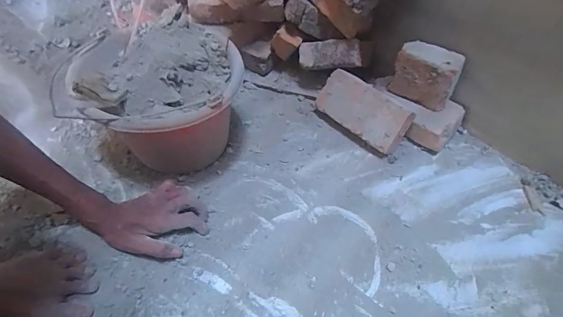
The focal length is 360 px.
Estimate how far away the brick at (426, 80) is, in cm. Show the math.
Edges: (395, 62), (456, 86)
True size ≈ 11.6 cm
Apparent size = √((456 - 395)² + (86 - 62)²) = 66 px
Depth = focal length × true size / apparent size = 360 × 11.6 / 66 = 63.3 cm
